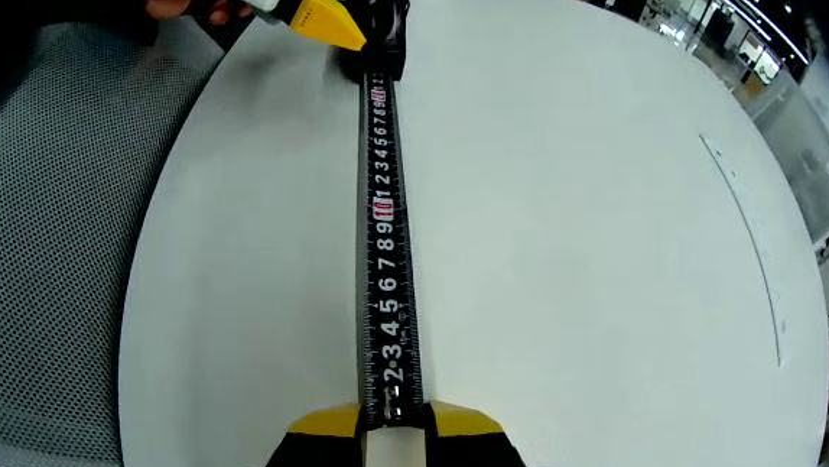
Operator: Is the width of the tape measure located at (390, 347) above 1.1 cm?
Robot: Yes
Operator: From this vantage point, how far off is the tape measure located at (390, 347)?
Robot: 124 mm
